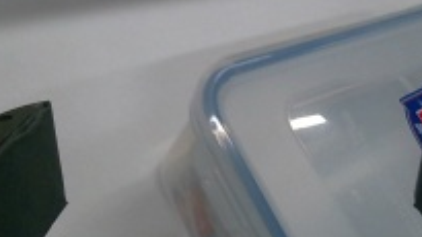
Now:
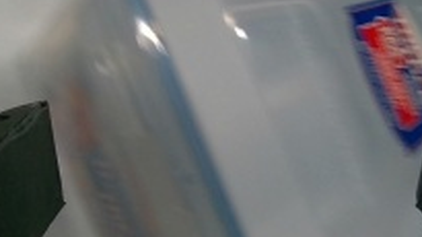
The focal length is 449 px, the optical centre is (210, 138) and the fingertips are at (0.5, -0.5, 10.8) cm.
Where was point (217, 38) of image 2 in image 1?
[285, 145]
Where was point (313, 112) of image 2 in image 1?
[379, 193]
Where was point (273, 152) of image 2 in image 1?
[344, 231]
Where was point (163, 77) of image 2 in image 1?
[244, 177]
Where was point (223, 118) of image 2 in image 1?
[296, 206]
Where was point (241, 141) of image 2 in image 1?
[313, 223]
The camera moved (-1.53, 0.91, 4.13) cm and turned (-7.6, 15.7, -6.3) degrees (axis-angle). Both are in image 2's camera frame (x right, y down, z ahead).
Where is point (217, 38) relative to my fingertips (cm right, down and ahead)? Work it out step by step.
Match in image 1: (285, 145)
Lens distortion: small
Corrected for the turn = (285, 145) rotated by (7.6, -15.7, 6.3) degrees = (163, 87)
Parallax in x = 163 − 217 = -54 px
Pixels from centre = 163 − 210 = -47 px
Depth = (focal length × move right − pixels from centre × move ahead) ÷ parallax = (449 × (-1.53) − (-47) × 4.13) ÷ (-54) = (-686.97 − (-194.11)) ÷ (-54) = -492.86 ÷ (-54) = 9.1 cm
Right of the camera = (x − centre x) × depth ÷ focal length = (217 − 210) × 9.1 ÷ 449 = 0.1 cm
Down from the camera = (y − centre y) × depth ÷ focal length = (38 − 138) × 9.1 ÷ 449 = -2.0 cm
Offset = (right, down, depth) − fingertips = (0.1, -2.0, 9.1) − (0.5, -0.5, 10.8) = (-0.4, -1.5, -1.7) cm
Between the fingers? no
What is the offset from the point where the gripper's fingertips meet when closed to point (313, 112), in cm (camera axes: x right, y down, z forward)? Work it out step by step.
Match in image 1: (379, 193)
Lens distortion: small
Corrected for the turn = (379, 193) rotated by (7.6, -15.7, 6.3) degrees = (245, 142)
Parallax in x = 245 − 313 = -68 px
Pixels from centre = 245 − 210 = 35 px
Depth = (focal length × move right − pixels from centre × move ahead) ÷ parallax = (449 × (-1.53) − 35 × 4.13) ÷ (-68) = (-686.97 − 144.55) ÷ (-68) = -831.52 ÷ (-68) = 12.2 cm
Right of the camera = (x − centre x) × depth ÷ focal length = (313 − 210) × 12.2 ÷ 449 = 2.8 cm
Down from the camera = (y − centre y) × depth ÷ focal length = (112 − 138) × 12.2 ÷ 449 = -0.7 cm
Offset = (right, down, depth) − fingertips = (2.8, -0.7, 12.2) − (0.5, -0.5, 10.8) = (2.3, -0.2, 1.4) cm
Between the fingers? maybe
